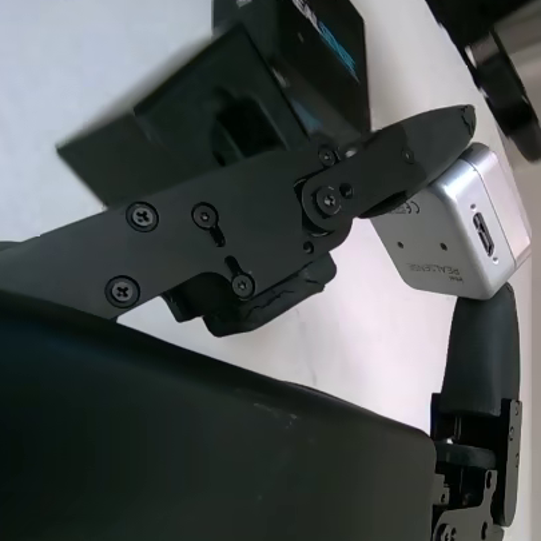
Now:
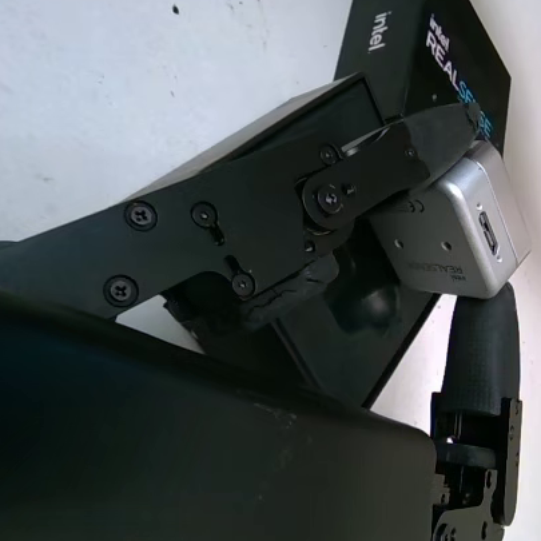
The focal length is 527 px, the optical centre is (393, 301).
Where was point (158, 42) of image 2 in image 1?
[61, 7]
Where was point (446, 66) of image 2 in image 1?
[305, 9]
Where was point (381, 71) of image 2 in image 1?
[252, 17]
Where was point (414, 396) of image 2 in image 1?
[328, 295]
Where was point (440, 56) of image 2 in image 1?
[298, 1]
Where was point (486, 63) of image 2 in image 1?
[338, 3]
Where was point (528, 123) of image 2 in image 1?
[385, 57]
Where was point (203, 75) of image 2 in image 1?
[104, 34]
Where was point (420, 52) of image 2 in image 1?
out of view
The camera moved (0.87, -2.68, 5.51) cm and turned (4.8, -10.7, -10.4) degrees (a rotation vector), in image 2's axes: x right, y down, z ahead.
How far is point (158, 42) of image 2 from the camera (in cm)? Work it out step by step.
Match in image 1: (61, 7)
Lens distortion: small
With the camera's turn undone = (61, 7) rotated by (-4.8, 10.7, 10.4) degrees = (241, 44)
Disparity in x = 241 - 158 = 83 px
Pixels from centre = 241 - 393 = -152 px
Depth = (focal length * move right - pixels from centre * move ahead) / disparity = (527 * 0.87 - (-152) * 5.51) / 83 = (458.49 - (-837.52)) / 83 = 1296.01 / 83 = 15.6 cm
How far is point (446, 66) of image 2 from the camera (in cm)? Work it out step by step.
Match in image 1: (305, 9)
Lens distortion: small
With the camera's turn undone = (305, 9) rotated by (-4.8, 10.7, 10.4) degrees = (453, 64)
Disparity in x = 453 - 446 = 7 px, too small to triangulate
Depth ~ 21.9 cm
